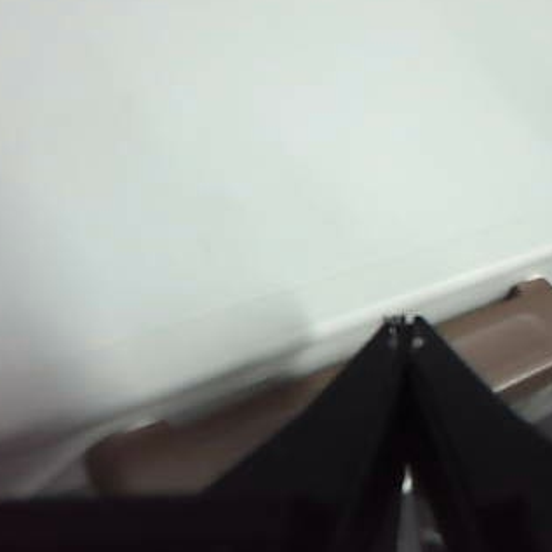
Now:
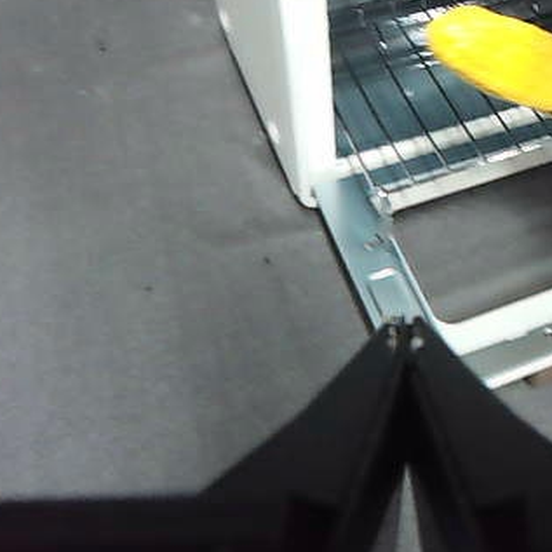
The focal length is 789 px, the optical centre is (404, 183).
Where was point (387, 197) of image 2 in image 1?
out of view
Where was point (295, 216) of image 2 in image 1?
out of view
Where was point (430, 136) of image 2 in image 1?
out of view
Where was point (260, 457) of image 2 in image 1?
on the gripper
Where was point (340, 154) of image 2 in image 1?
out of view
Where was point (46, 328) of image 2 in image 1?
out of view
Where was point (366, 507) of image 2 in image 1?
on the gripper
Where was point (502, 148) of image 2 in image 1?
out of view
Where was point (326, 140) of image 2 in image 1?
out of view
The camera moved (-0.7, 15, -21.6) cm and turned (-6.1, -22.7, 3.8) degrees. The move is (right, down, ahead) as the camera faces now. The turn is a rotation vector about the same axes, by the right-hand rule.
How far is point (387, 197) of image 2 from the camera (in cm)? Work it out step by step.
Match in image 1: out of view, so can't triangulate
Estimated depth ≈ 48.5 cm
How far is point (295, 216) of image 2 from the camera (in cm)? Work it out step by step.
Match in image 1: out of view, so can't triangulate
Estimated depth ≈ 51.9 cm
